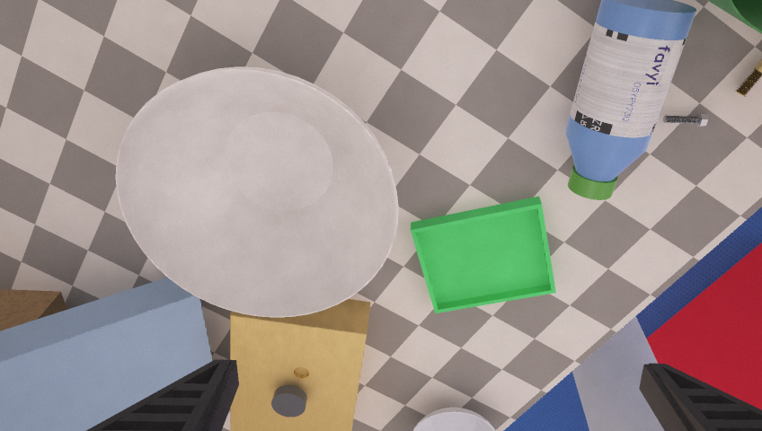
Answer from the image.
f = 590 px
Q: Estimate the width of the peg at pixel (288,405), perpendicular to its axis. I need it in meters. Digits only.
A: 0.029
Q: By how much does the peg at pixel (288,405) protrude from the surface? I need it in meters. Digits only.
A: 0.009
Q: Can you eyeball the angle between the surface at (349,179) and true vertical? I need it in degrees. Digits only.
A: 49
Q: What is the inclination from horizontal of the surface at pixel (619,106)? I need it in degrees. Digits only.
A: 16
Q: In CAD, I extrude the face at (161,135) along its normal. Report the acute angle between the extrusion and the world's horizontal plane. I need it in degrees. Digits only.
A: 37
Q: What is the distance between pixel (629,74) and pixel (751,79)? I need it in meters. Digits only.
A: 0.103
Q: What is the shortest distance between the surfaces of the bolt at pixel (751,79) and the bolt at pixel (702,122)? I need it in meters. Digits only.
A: 0.021
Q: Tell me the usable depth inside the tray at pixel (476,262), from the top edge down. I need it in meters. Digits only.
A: 0.008
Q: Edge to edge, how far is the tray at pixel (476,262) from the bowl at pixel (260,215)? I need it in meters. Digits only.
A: 0.041
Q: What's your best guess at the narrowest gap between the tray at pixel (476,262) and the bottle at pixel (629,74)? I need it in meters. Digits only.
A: 0.027
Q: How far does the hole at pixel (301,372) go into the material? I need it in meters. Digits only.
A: 0.004
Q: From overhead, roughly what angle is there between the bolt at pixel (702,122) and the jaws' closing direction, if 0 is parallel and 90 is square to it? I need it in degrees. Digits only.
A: 1
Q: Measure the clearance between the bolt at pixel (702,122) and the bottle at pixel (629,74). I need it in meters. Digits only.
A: 0.022
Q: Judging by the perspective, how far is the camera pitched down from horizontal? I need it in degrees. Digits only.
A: 59
